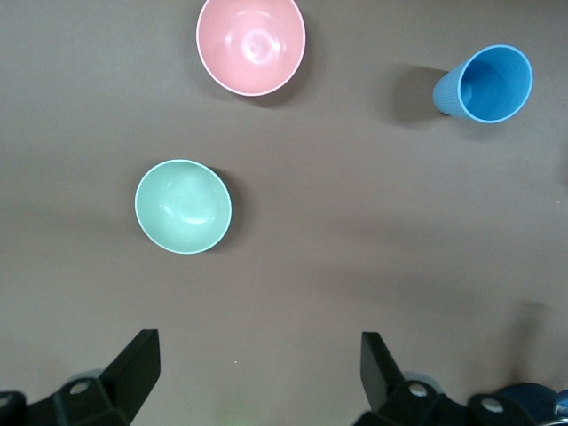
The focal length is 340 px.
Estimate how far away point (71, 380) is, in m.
0.611
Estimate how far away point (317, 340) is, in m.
0.578
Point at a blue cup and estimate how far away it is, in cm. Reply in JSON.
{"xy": [485, 89], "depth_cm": 44.9}
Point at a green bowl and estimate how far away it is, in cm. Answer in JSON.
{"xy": [182, 200], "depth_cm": 52.6}
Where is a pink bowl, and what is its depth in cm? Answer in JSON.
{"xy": [251, 40], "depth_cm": 46.7}
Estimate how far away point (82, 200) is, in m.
0.533
